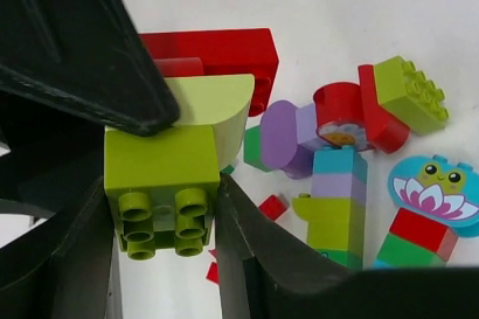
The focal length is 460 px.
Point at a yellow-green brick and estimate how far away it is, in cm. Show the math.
Position in the image: (411, 97)
Opposite edges: (394, 114), (426, 78)
Span in the image = sqrt((426 - 394)^2 + (114 - 78)^2) = 48 px
Physical span ≈ 3.2 cm
Distance from the camera = focal length * physical span / span in the image = 460 * 3.2 / 48 = 30.7 cm
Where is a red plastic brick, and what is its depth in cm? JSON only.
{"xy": [417, 229], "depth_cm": 29.7}
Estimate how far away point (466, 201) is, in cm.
28.5
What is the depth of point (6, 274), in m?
0.073
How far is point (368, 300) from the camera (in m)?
0.034
